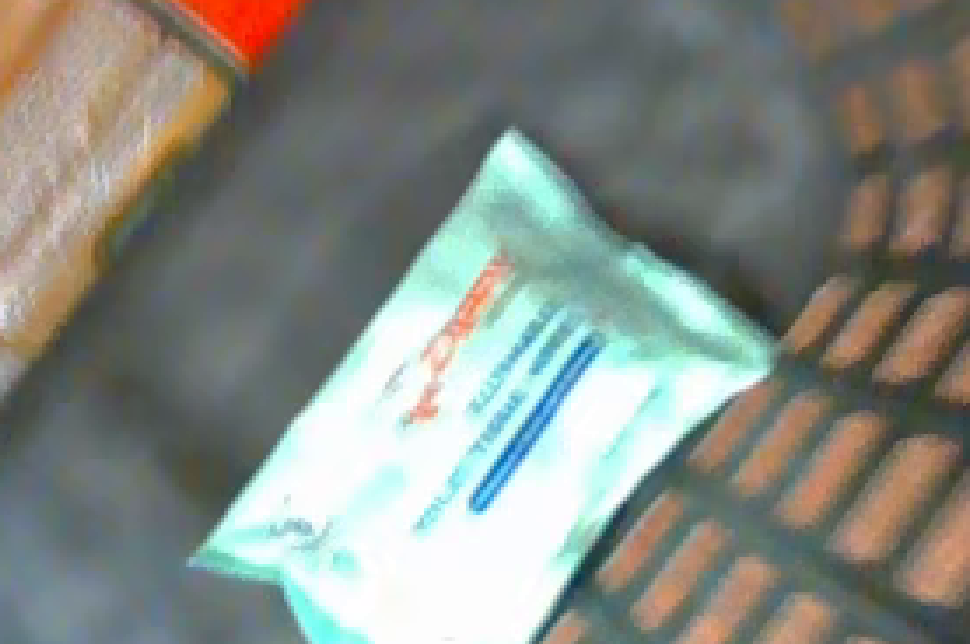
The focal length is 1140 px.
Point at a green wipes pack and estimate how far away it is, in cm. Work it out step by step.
Pixel: (548, 355)
Edges: (342, 362), (589, 546)
Apparent span = √((589 − 342)² + (546 − 362)²) = 308 px
Real span ≈ 7.4 cm
Depth = focal length × real span / apparent span = 1140 × 7.4 / 308 = 27.4 cm
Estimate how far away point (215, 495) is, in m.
0.288
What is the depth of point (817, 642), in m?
0.190
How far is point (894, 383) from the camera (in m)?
0.221
